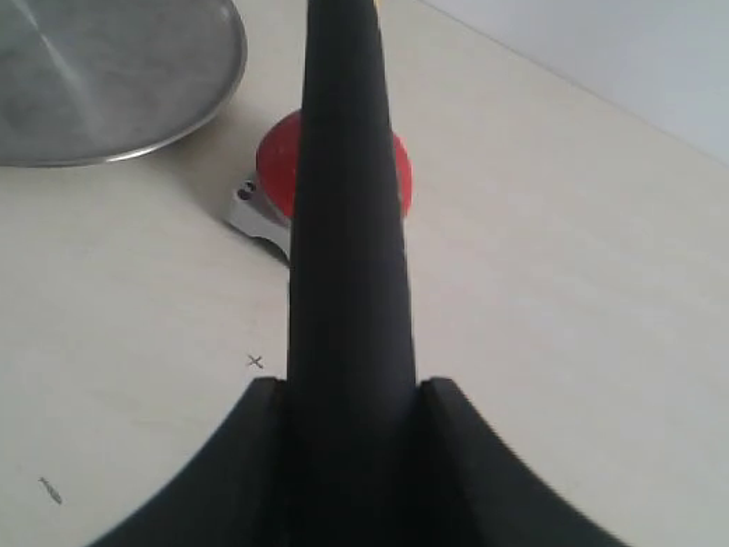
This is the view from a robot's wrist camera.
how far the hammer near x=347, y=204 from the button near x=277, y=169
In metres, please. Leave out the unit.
0.246

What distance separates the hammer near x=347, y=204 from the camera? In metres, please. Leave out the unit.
0.122

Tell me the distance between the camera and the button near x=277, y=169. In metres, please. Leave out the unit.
0.360

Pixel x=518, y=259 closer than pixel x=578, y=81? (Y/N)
Y.

